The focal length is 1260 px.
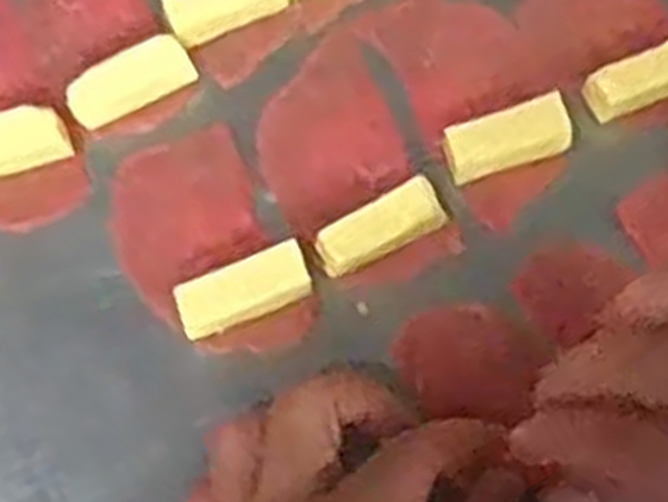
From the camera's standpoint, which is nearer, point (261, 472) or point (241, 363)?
point (261, 472)

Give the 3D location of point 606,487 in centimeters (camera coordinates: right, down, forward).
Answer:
(8.4, 7.3, 38.8)

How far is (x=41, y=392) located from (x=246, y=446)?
0.093 metres

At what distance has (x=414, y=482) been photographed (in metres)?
0.396

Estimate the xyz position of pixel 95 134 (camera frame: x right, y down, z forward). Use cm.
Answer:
(-9.2, -4.5, 49.5)

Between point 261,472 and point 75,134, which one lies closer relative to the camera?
point 261,472

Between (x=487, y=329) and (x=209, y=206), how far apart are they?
0.382 ft

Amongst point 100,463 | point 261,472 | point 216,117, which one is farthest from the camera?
point 216,117

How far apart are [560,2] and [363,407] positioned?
0.636 feet

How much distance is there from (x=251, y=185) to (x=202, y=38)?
64 mm

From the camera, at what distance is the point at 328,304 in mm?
470

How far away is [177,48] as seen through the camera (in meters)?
0.501

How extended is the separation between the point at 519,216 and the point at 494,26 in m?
0.082

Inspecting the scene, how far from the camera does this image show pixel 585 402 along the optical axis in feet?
1.254

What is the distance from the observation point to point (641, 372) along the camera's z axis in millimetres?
375

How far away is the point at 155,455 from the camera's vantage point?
45.4 cm

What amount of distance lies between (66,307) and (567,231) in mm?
189

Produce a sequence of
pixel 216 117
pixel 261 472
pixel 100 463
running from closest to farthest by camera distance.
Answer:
pixel 261 472
pixel 100 463
pixel 216 117

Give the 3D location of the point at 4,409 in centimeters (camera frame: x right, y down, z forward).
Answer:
(-11.7, 5.6, 46.4)

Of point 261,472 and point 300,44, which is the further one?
point 300,44

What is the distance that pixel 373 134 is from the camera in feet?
1.626

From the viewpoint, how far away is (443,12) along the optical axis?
51.1 centimetres

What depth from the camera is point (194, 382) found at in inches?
18.24
